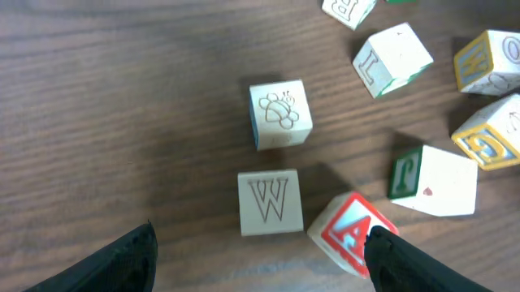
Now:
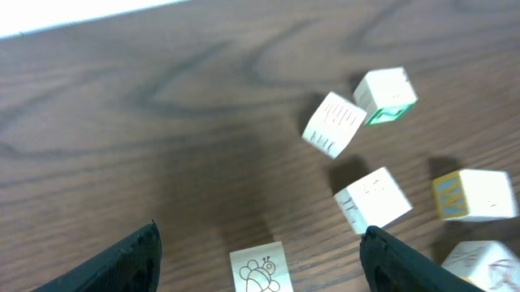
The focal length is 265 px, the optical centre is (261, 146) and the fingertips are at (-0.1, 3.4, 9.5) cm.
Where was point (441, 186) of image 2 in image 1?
[462, 59]
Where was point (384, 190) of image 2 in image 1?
[407, 40]
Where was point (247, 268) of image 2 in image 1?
[267, 99]
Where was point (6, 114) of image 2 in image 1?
out of view
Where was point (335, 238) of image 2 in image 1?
[351, 102]
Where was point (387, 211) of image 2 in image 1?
[410, 64]
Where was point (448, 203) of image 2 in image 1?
[469, 71]
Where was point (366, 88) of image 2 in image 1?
out of view
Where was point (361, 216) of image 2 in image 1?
[383, 67]
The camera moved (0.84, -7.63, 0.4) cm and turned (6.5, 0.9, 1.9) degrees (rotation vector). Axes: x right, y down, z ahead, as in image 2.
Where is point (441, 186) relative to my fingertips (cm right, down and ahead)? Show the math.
In image 1: (462, 59)
Lens distortion: small
Without the rotation = (462, 59) rotated by (-6.5, -0.9, -1.9) degrees = (447, 86)
Disparity in y = 86 - 186 = -100 px
Pixels from centre = 86 - 146 = -60 px
Depth = (focal length * move down - pixels from centre * move ahead) / disparity = (265 * (-7.63) - (-60) * 0.4) / (-100) = (-2021.95 - (-24)) / (-100) = -1997.95 / (-100) = 20.0 cm
Right of the camera: about 13.8 cm
Down from the camera: about 3.1 cm
From the fingertips = (right, down, depth) - fingertips = (13.8, 3.1, 20.0) - (-0.1, 3.4, 9.5) = (13.9, -0.3, 10.5) cm
Between the fingers? no
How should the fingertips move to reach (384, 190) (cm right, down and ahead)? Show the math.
In image 1: (407, 40)
Lens distortion: small
Without the rotation = (407, 40) rotated by (-6.5, -0.9, -1.9) degrees = (393, 70)
Disparity in y = 70 - 190 = -120 px
Pixels from centre = 70 - 146 = -76 px
Depth = (focal length * move down - pixels from centre * move ahead) / disparity = (265 * (-7.63) - (-76) * 0.4) / (-120) = (-2021.95 - (-30.4)) / (-120) = -1991.55 / (-120) = 16.6 cm
Right of the camera = (x - centre x) * depth / focal length = (384 - 261) * 16.6 / 265 = 7.7 cm
Down from the camera = (y - centre y) * depth / focal length = (190 - 146) * 16.6 / 265 = 2.8 cm
From the fingertips = (right, down, depth) - fingertips = (7.7, 2.8, 16.6) - (-0.1, 3.4, 9.5) = (7.8, -0.6, 7.1) cm
Between the fingers? no
